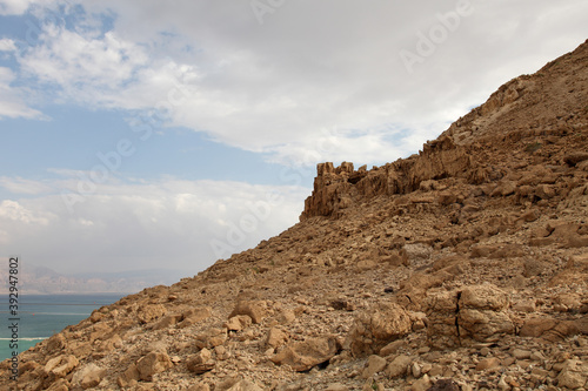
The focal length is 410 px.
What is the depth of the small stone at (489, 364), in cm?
499.4
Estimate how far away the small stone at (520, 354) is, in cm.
503.5
